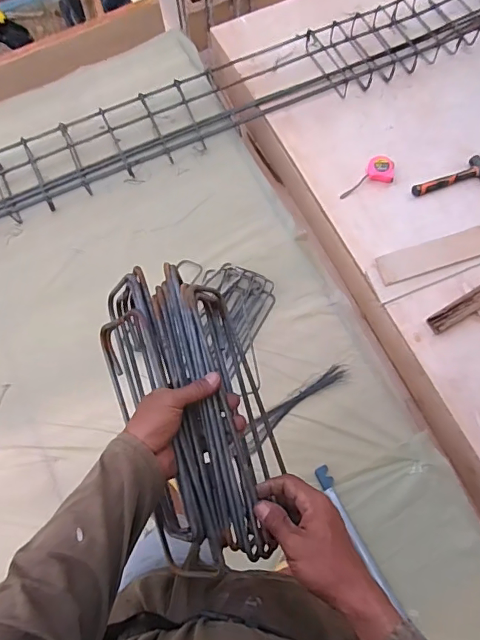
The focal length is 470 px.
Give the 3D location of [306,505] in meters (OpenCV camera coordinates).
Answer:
(0.064, 0.179, 0.458)

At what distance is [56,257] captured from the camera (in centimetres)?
169.8

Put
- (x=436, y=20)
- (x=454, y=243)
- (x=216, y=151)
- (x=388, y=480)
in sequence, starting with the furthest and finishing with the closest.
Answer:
(x=436, y=20) > (x=216, y=151) > (x=454, y=243) > (x=388, y=480)

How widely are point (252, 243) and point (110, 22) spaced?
4.556ft

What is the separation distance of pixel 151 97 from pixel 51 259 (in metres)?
0.747

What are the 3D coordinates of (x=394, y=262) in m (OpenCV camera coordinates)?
(0.513, -0.190, 1.575)

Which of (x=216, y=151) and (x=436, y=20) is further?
(x=436, y=20)

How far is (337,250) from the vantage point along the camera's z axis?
1.690 meters

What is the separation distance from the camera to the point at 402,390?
161.5 centimetres

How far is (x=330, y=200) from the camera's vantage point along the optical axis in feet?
5.667

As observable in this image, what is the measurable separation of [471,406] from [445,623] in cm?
59.8

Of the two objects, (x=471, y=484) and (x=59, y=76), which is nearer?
(x=471, y=484)

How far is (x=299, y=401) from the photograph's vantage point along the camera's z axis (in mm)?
1414

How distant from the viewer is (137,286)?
1.711ft

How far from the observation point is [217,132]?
1.832m

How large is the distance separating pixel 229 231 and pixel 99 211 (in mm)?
499

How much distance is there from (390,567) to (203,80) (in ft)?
6.200

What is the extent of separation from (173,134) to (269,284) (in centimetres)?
73.1

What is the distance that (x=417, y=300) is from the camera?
1.541 meters

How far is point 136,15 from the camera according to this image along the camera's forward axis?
2.148 meters

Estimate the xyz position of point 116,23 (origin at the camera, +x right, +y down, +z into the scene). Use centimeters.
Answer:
(-56.4, -135.7, 216.6)

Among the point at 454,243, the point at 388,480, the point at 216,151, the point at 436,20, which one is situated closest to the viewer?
the point at 388,480

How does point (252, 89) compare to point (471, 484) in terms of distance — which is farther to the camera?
point (252, 89)
